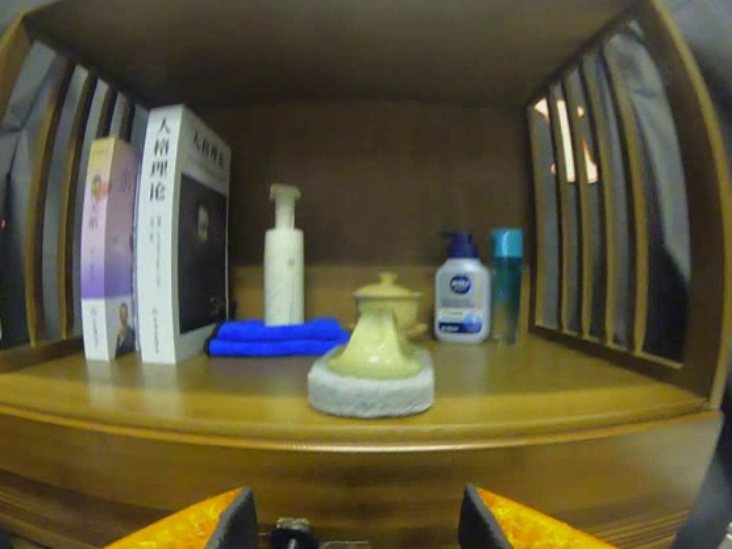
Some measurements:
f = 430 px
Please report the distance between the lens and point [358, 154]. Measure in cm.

About 57.2 cm

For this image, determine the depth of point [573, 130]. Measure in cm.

About 42.0 cm

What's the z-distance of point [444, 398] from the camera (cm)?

About 25.7 cm

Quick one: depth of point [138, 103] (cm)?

About 50.0 cm

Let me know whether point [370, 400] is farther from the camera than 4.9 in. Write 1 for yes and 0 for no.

1

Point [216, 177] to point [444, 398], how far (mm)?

About 376 mm

